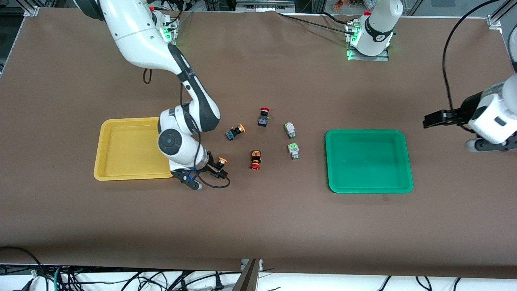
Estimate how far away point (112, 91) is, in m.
1.193
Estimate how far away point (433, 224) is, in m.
1.008
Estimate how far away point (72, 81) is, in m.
1.207
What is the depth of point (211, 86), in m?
1.200
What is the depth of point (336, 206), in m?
1.028
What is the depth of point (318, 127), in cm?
113.9
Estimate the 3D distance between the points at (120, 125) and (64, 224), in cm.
43.6
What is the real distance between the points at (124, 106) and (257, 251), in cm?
83.9
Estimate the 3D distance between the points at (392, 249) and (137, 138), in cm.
109.8
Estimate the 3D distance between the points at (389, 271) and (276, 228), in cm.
42.9
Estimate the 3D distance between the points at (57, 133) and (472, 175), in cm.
173.8
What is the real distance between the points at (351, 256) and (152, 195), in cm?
79.2
